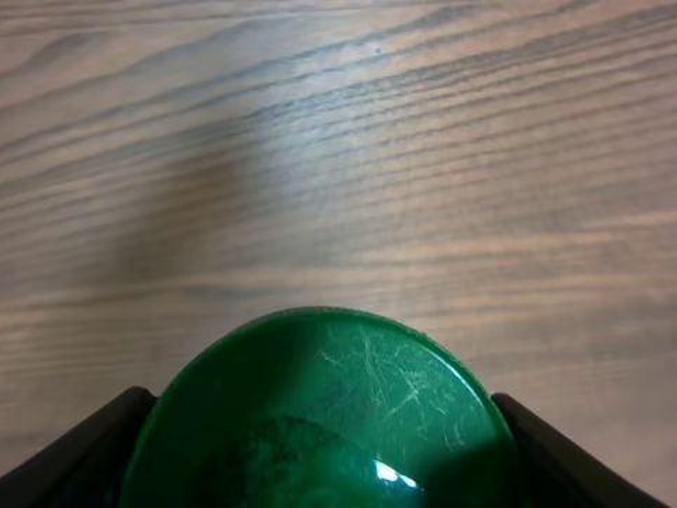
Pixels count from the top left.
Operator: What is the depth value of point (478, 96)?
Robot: approx. 24.4 cm
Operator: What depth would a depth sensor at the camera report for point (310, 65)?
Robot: approx. 22.5 cm
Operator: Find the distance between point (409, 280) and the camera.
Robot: approx. 25.7 cm
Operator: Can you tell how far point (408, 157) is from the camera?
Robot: approx. 24.3 cm
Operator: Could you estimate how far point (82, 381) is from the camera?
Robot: approx. 23.4 cm
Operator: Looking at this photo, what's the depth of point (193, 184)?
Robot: approx. 22.6 cm
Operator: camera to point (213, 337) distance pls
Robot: approx. 24.3 cm
